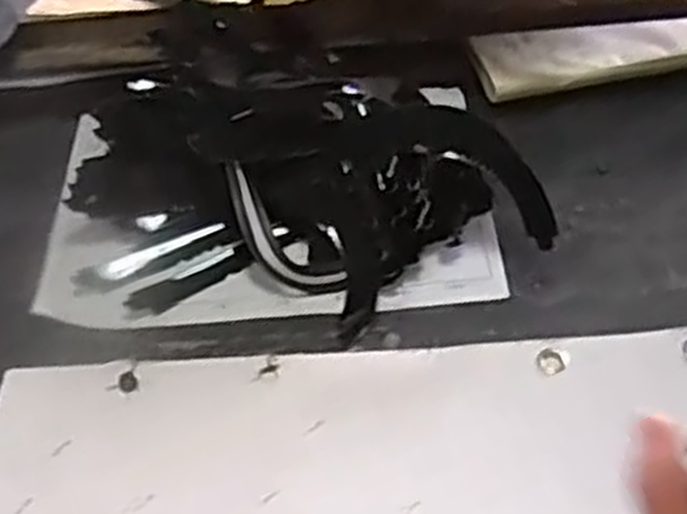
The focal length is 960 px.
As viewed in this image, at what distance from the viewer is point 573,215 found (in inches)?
24.68

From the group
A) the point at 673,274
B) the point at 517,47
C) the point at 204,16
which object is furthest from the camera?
the point at 517,47

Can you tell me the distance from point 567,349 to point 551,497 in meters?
0.101

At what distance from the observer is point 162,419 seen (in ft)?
1.769

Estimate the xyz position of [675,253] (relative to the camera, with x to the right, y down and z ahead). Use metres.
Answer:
(0.203, -0.003, 0.588)

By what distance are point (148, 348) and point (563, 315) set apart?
0.807 ft

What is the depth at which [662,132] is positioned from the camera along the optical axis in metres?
0.684

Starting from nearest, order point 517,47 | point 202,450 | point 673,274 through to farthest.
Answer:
point 202,450
point 673,274
point 517,47

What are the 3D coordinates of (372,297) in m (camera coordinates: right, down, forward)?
(0.018, 0.024, 0.589)

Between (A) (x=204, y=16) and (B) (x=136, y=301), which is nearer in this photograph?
(B) (x=136, y=301)

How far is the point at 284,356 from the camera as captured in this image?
1.843 feet

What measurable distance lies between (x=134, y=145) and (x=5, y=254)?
0.110m

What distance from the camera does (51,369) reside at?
562 mm

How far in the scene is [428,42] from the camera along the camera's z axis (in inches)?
27.72

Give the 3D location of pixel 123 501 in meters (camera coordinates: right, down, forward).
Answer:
(-0.114, 0.126, 0.506)

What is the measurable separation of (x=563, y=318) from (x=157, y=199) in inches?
10.44

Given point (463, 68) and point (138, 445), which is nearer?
point (138, 445)

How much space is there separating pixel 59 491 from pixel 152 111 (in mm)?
252

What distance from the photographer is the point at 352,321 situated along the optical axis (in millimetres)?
581

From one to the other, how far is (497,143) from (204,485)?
0.258 meters

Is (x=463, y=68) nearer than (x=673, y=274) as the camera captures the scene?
No

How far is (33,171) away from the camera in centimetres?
70.4

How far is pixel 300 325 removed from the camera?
1.915 feet
